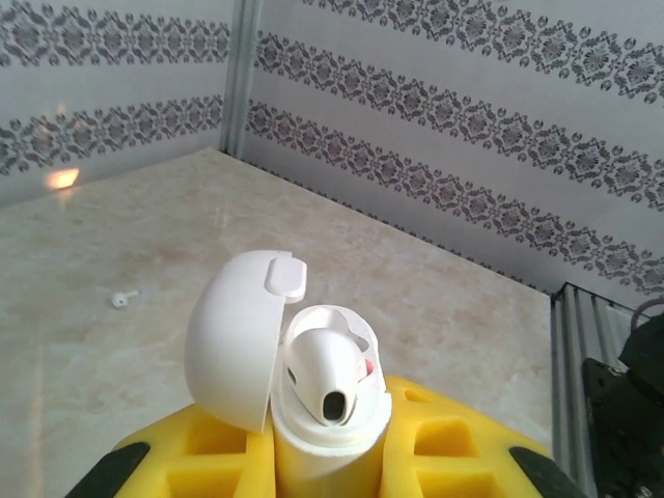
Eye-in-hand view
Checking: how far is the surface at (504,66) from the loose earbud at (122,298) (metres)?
Roughly 0.63m in a straight line.
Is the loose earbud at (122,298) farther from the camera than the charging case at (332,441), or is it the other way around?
The loose earbud sits farther back.
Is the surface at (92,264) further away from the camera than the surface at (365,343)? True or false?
true
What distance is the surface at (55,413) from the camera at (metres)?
Depth: 0.32m.
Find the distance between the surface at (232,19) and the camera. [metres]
I'd say 0.77m.
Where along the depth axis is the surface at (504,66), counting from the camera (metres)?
Close to 0.63m.
